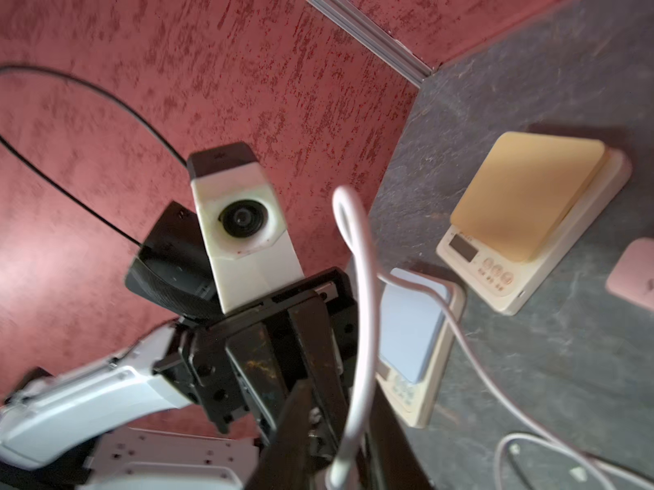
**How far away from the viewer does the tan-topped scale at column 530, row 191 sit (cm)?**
That's 28.7 cm.

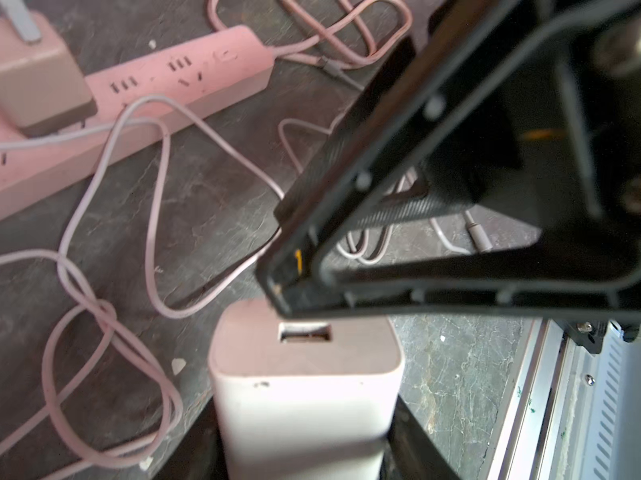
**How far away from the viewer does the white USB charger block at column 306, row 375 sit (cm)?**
That's 5.8 cm.

